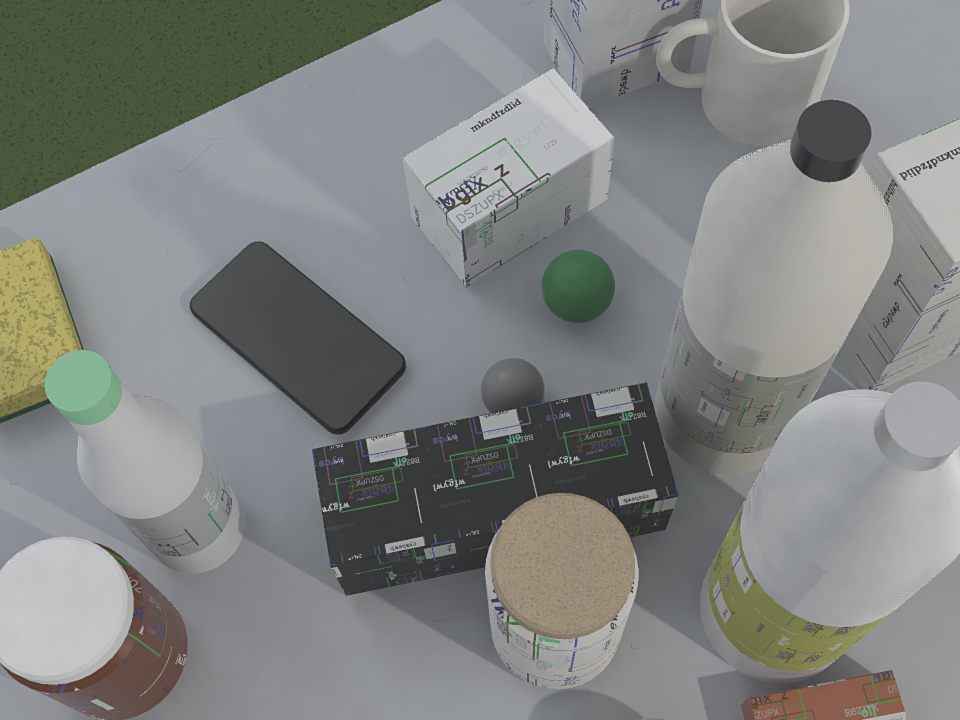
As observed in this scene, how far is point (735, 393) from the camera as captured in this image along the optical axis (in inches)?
26.77

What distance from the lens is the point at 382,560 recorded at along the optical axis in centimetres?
71.7

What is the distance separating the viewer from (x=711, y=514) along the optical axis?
785 mm

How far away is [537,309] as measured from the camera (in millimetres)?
844

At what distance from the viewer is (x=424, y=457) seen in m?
0.731

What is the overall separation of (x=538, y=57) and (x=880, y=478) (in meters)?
0.513

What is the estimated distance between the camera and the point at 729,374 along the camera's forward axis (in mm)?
664

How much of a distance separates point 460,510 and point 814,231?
0.865ft

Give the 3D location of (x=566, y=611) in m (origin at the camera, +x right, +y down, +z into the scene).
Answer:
(0.041, 0.120, 0.618)

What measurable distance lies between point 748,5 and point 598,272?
22.1cm

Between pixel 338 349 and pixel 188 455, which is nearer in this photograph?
pixel 188 455

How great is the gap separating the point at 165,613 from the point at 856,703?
38.5 centimetres

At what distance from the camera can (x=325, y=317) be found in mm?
837

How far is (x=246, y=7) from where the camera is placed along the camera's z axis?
1.786 m

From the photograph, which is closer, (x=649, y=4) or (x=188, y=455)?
(x=188, y=455)

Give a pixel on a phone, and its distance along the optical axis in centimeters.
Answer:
(298, 337), 83.2 centimeters

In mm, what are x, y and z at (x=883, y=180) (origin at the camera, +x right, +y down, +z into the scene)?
(213, -95, 680)

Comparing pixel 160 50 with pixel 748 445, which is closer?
pixel 748 445
